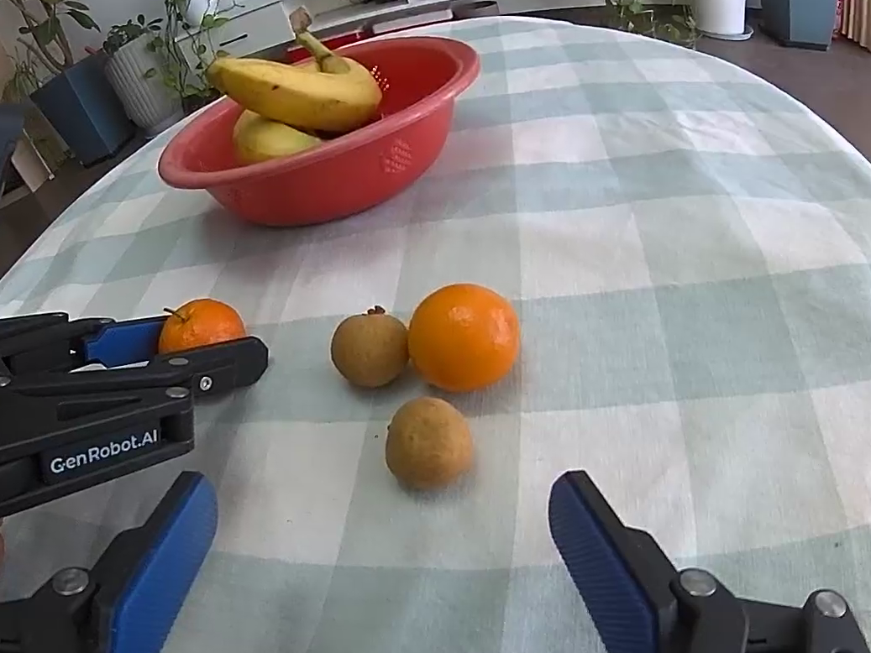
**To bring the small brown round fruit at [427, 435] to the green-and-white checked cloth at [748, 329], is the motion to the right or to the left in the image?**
right

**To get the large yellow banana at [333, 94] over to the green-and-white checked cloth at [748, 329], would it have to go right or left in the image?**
right

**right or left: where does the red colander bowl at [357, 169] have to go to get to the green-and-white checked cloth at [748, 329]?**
right

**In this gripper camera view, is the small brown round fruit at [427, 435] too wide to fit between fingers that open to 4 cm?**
no

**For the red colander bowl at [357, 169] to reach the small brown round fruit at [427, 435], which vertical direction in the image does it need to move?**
down

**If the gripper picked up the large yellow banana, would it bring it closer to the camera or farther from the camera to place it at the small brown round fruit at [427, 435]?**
closer

